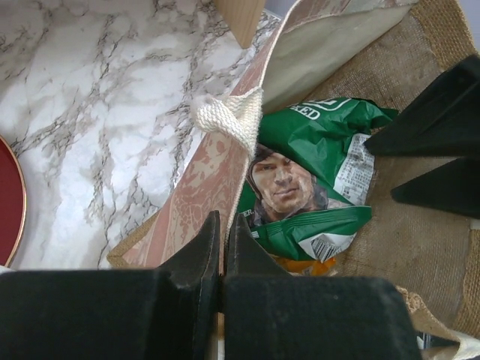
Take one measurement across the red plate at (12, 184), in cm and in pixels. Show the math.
True size ≈ 11.7 cm
Edge pixels: (13, 153), (13, 256)
Size in the image = 256 - 153 = 103 px
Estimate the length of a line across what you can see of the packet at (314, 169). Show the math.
True size ≈ 15.9 cm
Edge pixels: (292, 258), (332, 99)
Size in the image = sqrt((332 - 292)^2 + (258 - 99)^2) = 164 px
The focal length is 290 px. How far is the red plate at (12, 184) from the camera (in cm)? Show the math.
Depth = focal length * true size / size in the image = 290 * 11.7 / 103 = 32.9 cm
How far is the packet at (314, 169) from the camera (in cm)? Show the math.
Depth = focal length * true size / size in the image = 290 * 15.9 / 164 = 28.1 cm
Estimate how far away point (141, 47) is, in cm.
45.8
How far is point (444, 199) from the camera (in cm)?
24.4
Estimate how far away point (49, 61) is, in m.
0.412
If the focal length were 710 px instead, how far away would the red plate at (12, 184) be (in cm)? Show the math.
Depth = focal length * true size / size in the image = 710 * 11.7 / 103 = 80.7 cm
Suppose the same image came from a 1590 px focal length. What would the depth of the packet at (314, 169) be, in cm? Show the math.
Depth = focal length * true size / size in the image = 1590 * 15.9 / 164 = 154.2 cm
